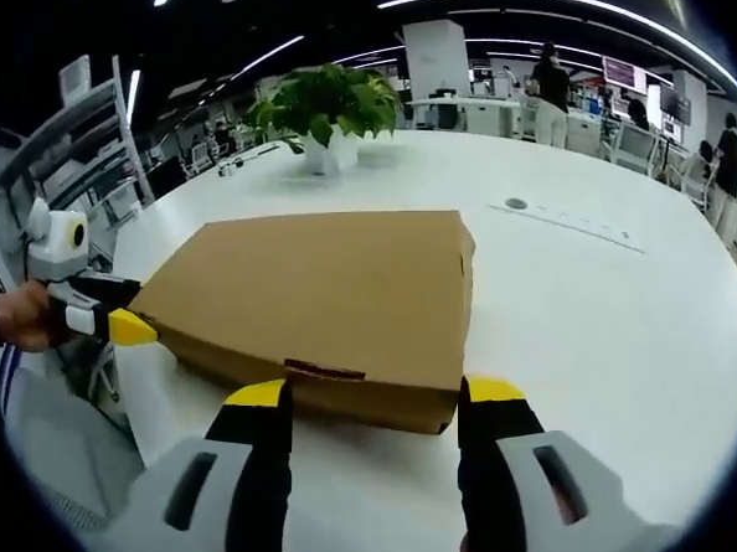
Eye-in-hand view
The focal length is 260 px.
**Question:** Am I right that the spot at 153,272 is closer to the camera than the spot at 416,268, or not? Answer in JSON.
**Answer:** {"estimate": false}

**Question:** For the spot at 478,244 and the spot at 354,369, how much farther from the camera is the first in cm? Round it. Answer in JSON.
**Answer:** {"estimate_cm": 20}

**Question:** How much more remote from the camera is the spot at 391,159 than the spot at 529,365 in cm? Round it. Answer in JSON.
**Answer:** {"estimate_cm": 48}

**Question:** Is the spot at 277,200 more distant from the camera than 40 cm? Answer in JSON.
**Answer:** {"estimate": true}

**Question:** Not the pixel distance, the real one: how far is the spot at 354,369 from the spot at 478,244 in cm? Round it. Answer in JSON.
**Answer:** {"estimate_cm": 26}

